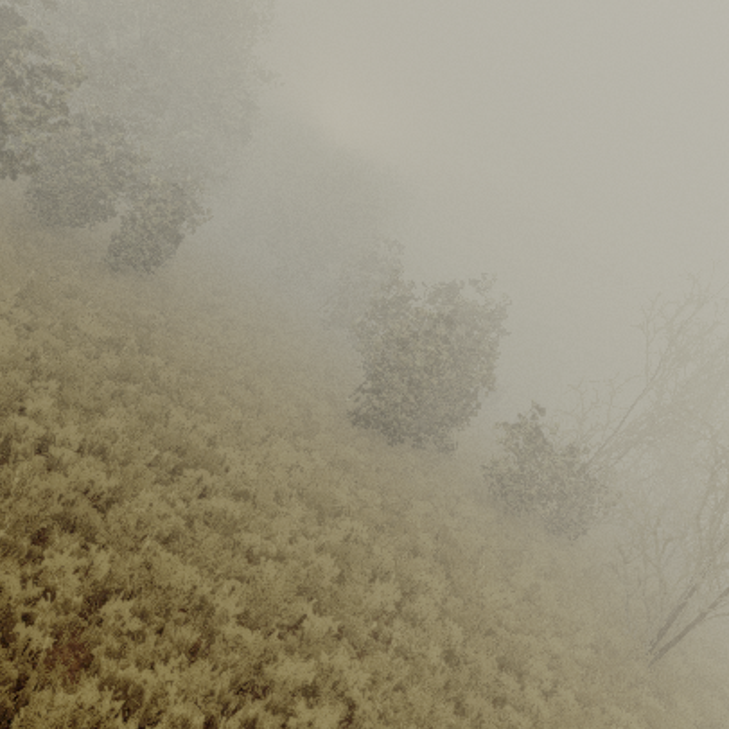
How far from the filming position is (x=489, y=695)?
921 cm

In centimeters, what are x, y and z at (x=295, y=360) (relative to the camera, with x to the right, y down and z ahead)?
(-278, -18, 2426)

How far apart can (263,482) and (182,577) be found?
4.12 m

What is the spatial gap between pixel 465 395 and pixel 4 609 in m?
17.4

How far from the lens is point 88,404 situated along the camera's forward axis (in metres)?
10.5

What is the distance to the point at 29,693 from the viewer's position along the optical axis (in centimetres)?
527

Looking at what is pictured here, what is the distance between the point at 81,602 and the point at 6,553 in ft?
3.99

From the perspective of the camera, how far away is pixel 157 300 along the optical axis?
2071 cm

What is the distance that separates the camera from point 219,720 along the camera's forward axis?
20.8 ft

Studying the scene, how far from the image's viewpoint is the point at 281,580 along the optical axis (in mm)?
8004

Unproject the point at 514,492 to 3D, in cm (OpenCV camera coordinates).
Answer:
(511, 433, 1906)

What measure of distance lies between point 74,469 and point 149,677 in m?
3.43

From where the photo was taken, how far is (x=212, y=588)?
26.3 ft

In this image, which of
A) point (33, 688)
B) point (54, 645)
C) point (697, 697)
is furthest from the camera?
point (697, 697)

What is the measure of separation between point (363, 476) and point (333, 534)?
475cm

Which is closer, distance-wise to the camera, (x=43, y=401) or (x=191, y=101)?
(x=43, y=401)

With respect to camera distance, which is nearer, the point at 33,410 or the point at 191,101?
the point at 33,410

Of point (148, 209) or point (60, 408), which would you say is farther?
point (148, 209)

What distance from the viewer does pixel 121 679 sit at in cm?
596

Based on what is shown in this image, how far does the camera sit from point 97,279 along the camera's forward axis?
62.7 feet

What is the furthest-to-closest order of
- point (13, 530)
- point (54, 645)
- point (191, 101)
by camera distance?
point (191, 101) > point (13, 530) > point (54, 645)

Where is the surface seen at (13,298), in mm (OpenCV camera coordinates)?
(-7963, -1501, 13839)

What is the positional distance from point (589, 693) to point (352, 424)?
10737 mm
